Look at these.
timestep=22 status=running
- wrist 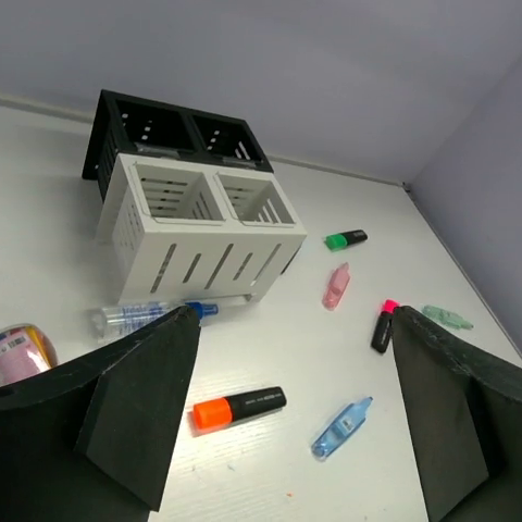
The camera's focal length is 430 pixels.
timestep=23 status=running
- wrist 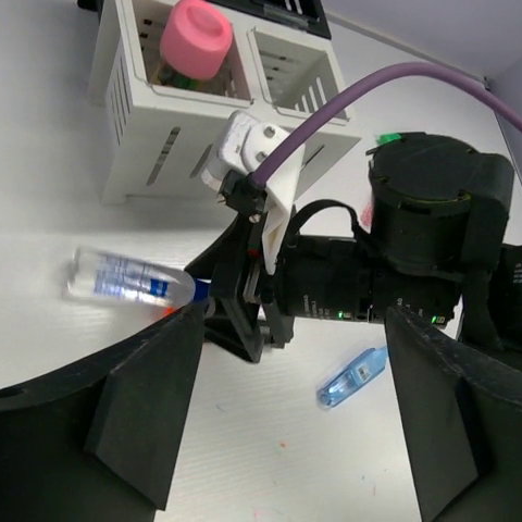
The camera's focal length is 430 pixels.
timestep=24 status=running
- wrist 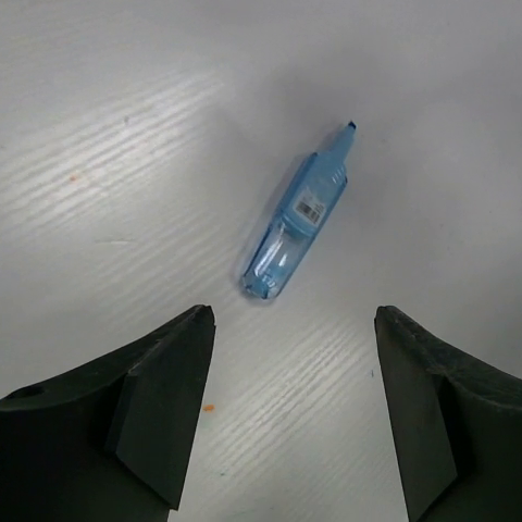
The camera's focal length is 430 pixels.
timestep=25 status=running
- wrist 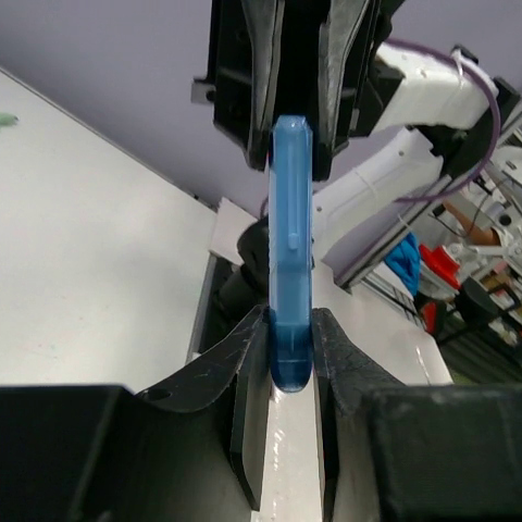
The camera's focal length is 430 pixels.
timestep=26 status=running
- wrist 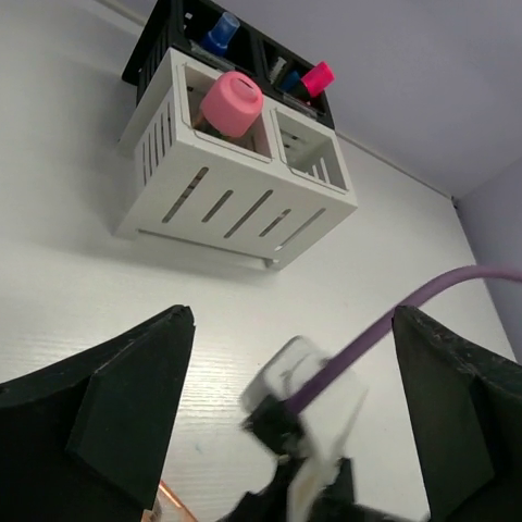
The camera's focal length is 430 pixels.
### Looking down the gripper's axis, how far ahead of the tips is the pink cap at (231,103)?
223 mm

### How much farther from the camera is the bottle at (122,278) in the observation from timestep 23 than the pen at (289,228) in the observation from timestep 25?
206 mm

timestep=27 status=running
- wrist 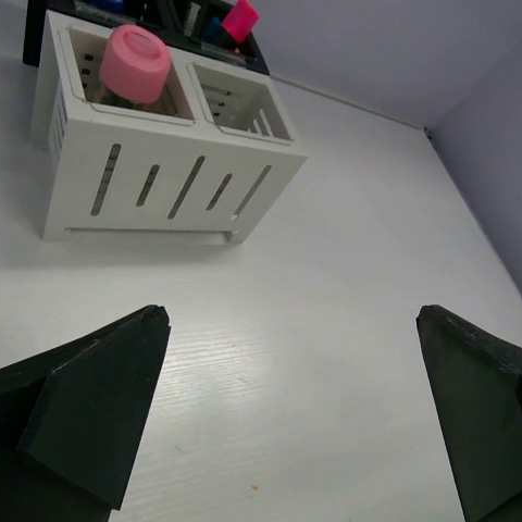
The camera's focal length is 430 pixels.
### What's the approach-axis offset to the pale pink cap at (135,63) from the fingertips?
200 mm

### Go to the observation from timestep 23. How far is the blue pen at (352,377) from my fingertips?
286 mm

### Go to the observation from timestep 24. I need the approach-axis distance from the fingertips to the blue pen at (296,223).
69 mm

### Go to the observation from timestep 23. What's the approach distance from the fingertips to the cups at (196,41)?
204 mm

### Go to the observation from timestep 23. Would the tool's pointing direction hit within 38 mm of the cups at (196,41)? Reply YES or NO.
NO

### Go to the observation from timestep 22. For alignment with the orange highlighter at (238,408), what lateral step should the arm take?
left: 66 mm

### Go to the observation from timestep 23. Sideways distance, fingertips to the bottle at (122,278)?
left: 138 mm

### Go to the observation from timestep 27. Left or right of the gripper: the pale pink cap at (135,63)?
left

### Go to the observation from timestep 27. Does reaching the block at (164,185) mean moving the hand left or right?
left

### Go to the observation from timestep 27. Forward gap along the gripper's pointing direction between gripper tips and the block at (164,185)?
178 mm

